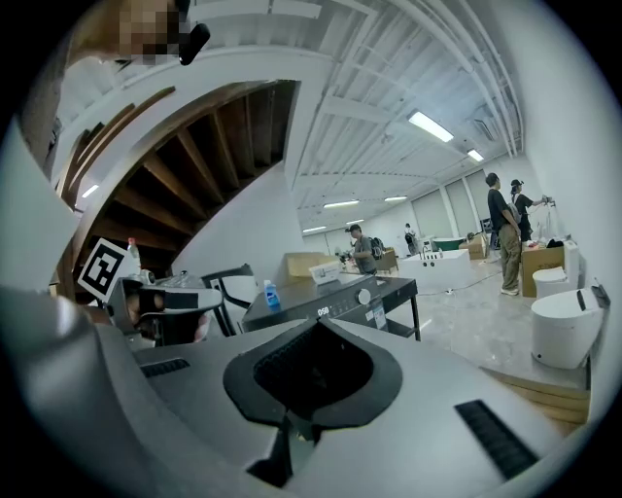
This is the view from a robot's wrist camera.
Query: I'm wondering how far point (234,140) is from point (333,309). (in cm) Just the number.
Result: 161.4
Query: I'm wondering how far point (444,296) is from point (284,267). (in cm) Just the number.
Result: 282.5
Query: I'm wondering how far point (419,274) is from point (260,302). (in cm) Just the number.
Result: 345.0
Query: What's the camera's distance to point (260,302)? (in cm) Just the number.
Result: 69.6
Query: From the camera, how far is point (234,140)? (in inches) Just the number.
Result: 43.5
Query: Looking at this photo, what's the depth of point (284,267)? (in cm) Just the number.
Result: 195.8
